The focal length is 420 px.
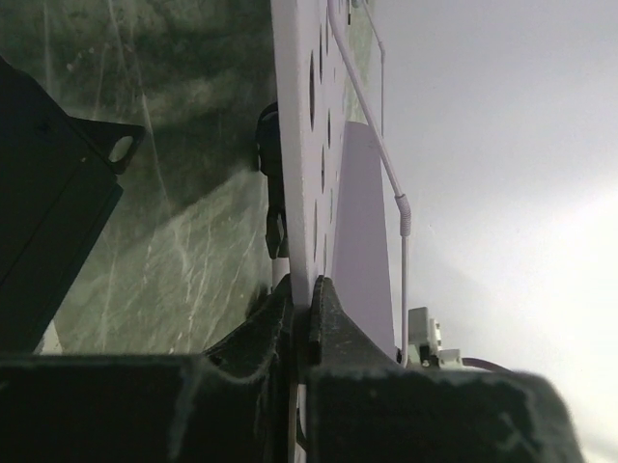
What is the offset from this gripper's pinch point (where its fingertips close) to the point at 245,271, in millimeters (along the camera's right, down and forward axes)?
(-51, 14, 194)

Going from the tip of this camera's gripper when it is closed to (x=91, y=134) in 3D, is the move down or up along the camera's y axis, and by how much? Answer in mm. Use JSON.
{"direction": "up", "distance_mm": 49}

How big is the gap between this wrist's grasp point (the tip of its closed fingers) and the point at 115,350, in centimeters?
12.1

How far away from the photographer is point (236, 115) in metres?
0.29

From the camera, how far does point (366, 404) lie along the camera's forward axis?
0.105ft

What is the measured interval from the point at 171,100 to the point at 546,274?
0.74m

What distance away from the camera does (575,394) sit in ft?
2.66

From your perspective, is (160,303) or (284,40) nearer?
(284,40)

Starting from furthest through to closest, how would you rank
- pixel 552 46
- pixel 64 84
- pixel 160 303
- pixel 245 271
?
pixel 552 46 → pixel 245 271 → pixel 160 303 → pixel 64 84

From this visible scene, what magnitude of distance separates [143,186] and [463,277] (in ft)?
2.31

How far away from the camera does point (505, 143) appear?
26.90 inches

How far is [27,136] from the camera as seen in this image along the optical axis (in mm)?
103

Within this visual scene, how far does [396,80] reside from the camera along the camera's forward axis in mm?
703

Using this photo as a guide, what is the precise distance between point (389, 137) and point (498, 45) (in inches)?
8.72

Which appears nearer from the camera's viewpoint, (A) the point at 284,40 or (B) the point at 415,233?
(A) the point at 284,40

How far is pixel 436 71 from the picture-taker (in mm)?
678

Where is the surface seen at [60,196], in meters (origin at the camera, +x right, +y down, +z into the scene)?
(-0.067, -0.009, 0.114)

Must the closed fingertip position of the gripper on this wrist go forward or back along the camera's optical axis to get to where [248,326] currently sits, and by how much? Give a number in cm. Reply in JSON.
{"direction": "back", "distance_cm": 5.4}

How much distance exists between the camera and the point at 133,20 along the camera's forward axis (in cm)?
18.5

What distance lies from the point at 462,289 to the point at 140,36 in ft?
2.45

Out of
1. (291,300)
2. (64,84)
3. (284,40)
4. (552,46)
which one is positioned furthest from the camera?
(552,46)

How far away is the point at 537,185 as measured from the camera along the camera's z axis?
69.1 cm

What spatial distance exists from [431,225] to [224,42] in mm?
600

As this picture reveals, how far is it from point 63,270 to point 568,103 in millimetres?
733

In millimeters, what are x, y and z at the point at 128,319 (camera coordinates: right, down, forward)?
(-92, 45, 217)

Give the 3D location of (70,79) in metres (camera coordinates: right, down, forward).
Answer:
(-0.090, -0.058, 0.161)

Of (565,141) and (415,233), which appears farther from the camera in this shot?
(415,233)
